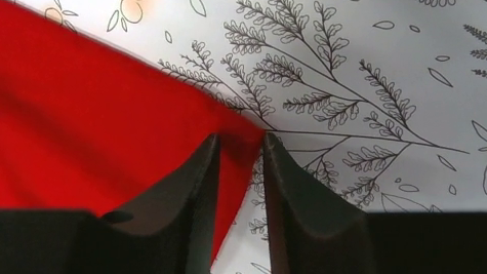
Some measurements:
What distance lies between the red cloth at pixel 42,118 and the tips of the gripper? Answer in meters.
Approx. 0.094 m

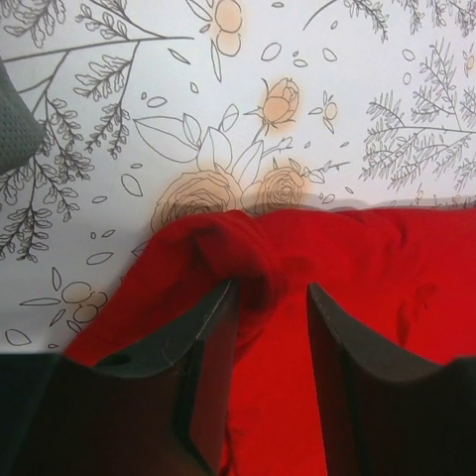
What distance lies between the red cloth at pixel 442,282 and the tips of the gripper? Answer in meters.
Approx. 0.224 m

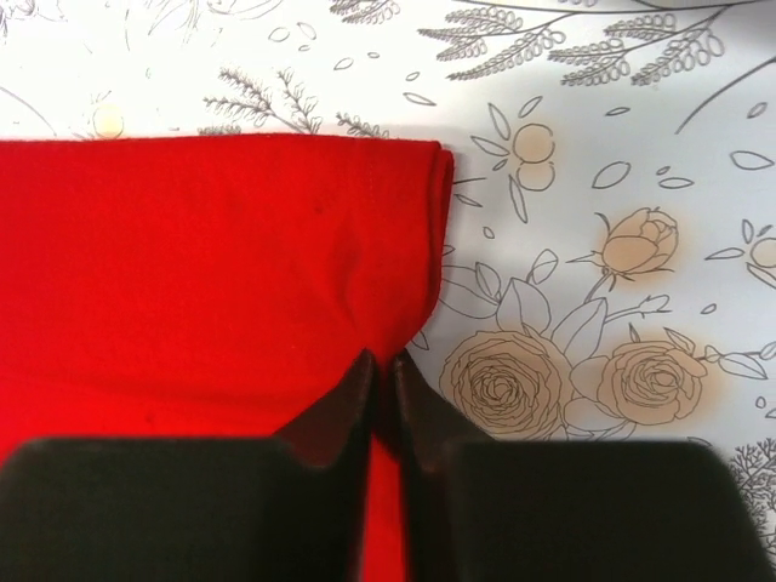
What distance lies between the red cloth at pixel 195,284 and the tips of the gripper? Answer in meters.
Approx. 0.068 m

